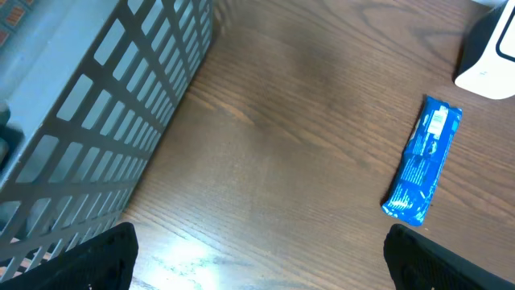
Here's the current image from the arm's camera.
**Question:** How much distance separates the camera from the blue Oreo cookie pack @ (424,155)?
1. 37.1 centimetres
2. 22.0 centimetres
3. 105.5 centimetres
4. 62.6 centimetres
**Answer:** 1

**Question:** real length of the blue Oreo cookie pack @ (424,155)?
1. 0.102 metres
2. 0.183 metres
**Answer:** 2

